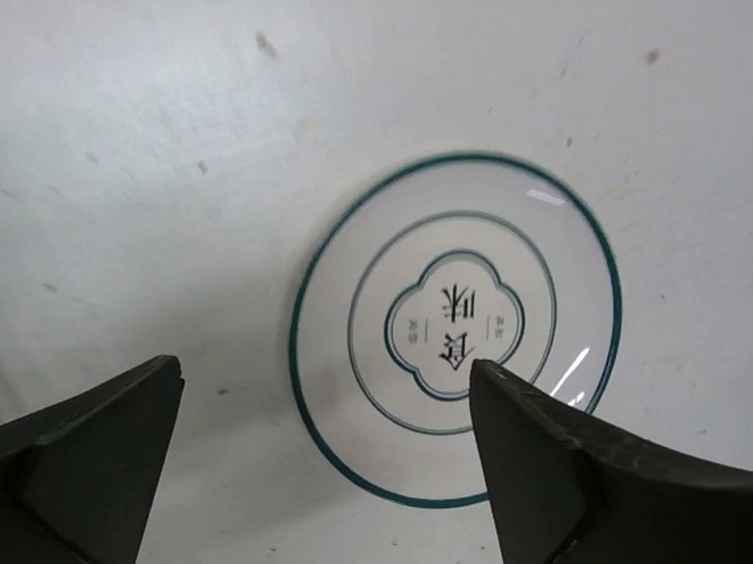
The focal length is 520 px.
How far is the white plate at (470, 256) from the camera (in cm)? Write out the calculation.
Real size ≈ 19.1 cm
Opposite edges: (313, 437), (588, 211)
Size in pixels = sqrt((588 - 313)^2 + (437 - 211)^2) = 356 px
Distance from the camera = focal length * real size / size in pixels = 520 * 19.1 / 356 = 27.9 cm
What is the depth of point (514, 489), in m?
0.110
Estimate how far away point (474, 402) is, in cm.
14.6
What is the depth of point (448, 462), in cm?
29.1
